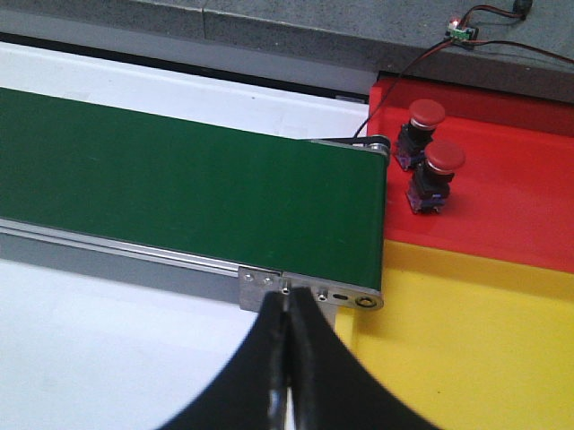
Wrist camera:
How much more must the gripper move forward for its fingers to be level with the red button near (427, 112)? I'd say 36.7 cm.
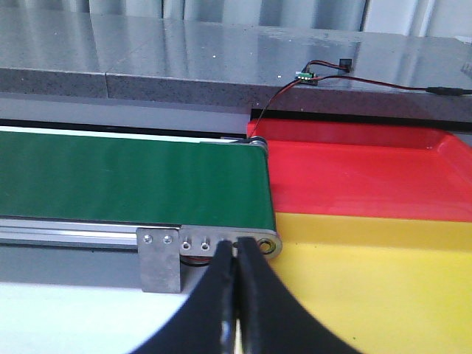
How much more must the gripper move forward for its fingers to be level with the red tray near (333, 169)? I'd say 38.7 cm.
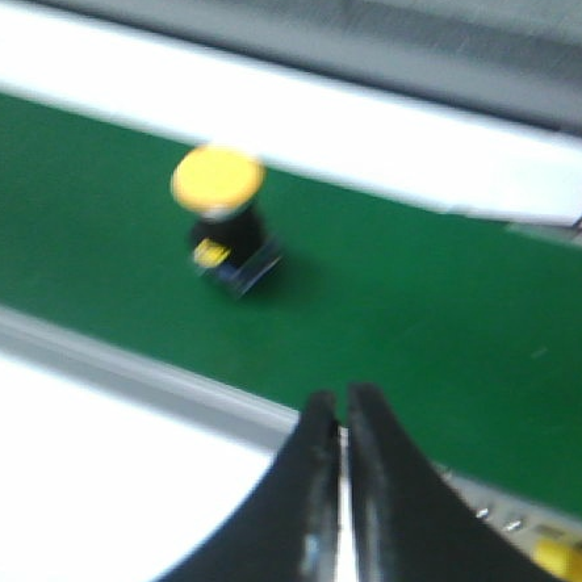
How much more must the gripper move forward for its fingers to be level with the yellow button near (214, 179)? I'd say 17.7 cm.
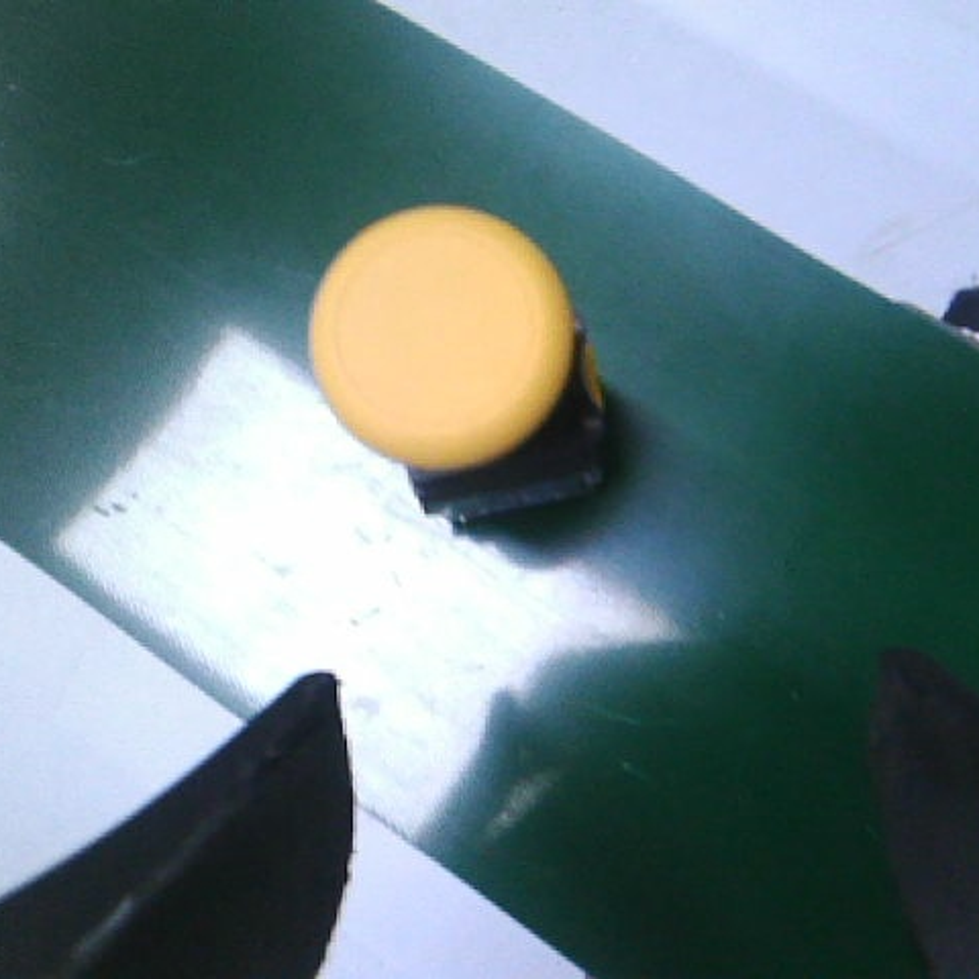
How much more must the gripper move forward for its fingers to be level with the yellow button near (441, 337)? I'd say 4.0 cm.
